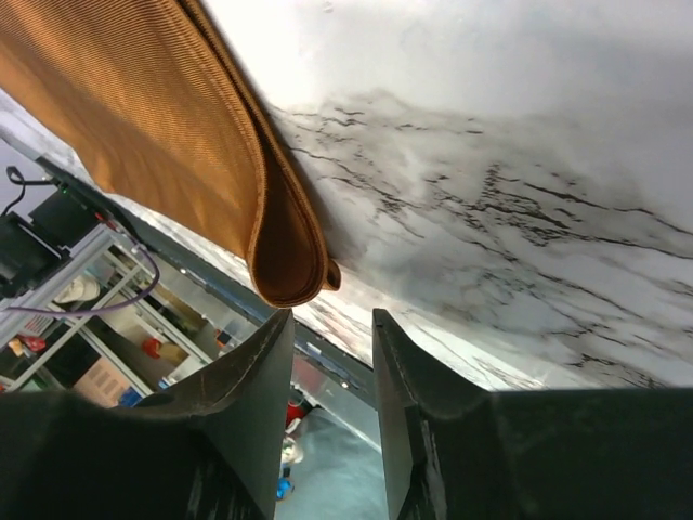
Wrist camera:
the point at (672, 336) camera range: 8.2 cm
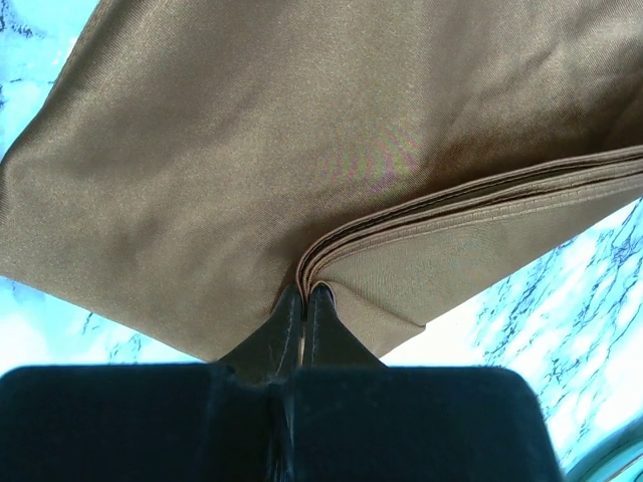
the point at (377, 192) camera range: 16.6 cm
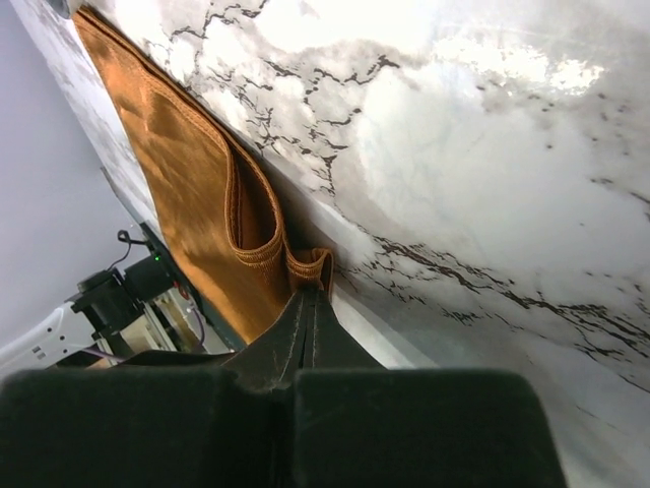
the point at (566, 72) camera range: 5.5 cm
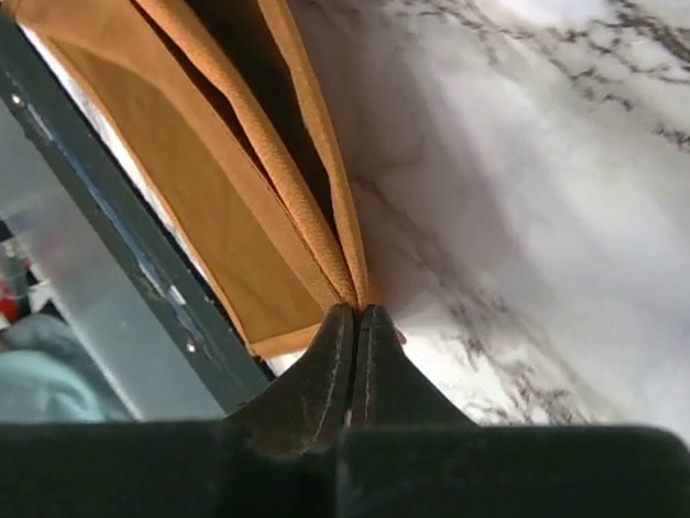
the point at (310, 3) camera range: 18.2 cm
